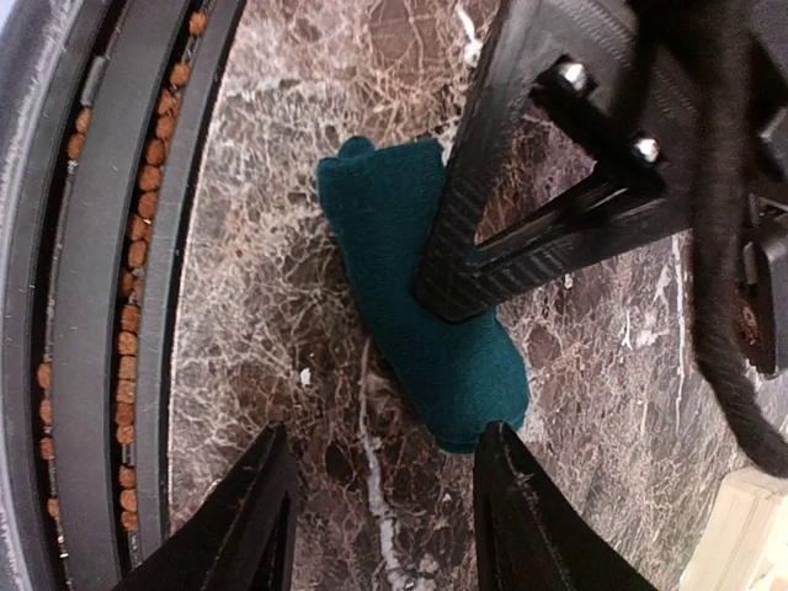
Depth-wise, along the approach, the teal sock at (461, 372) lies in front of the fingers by 3.2 cm.
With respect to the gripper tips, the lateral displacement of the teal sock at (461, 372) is 2.0 cm to the right.
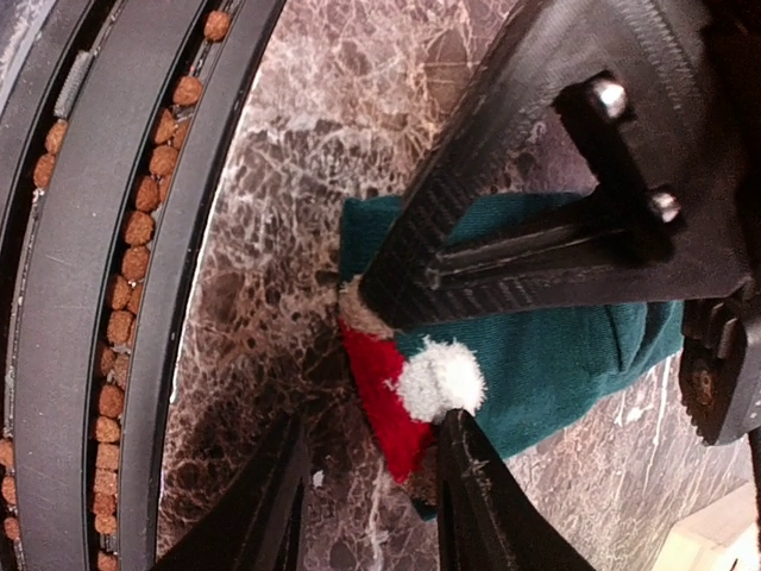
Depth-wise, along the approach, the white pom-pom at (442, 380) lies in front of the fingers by 1.7 cm.
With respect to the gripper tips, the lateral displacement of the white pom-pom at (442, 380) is 1.7 cm to the right.
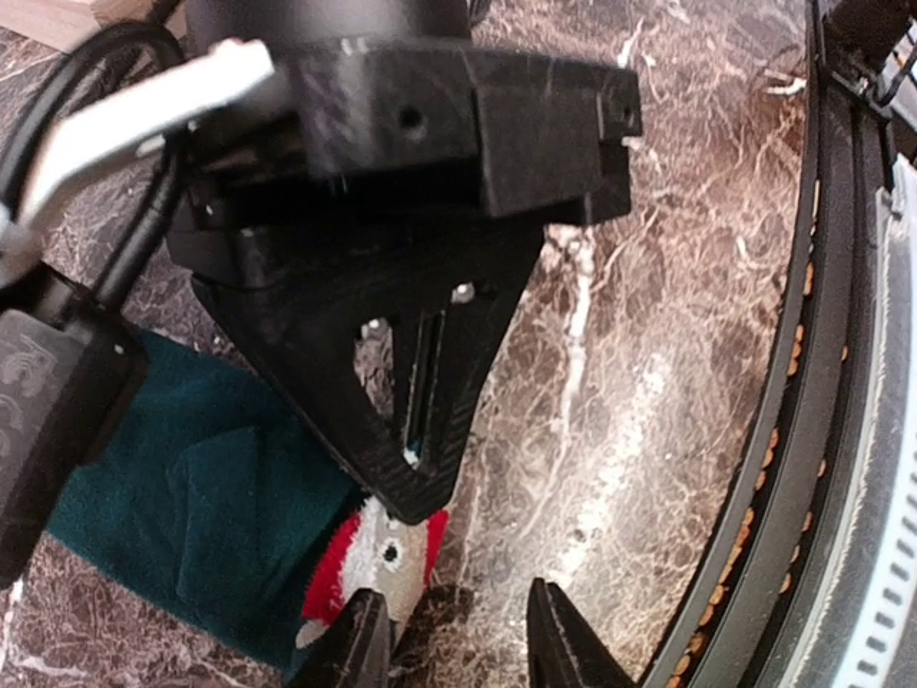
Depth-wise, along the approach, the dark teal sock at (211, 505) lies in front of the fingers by 3.4 cm.
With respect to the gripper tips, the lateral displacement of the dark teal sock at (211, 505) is 6.9 cm to the left.
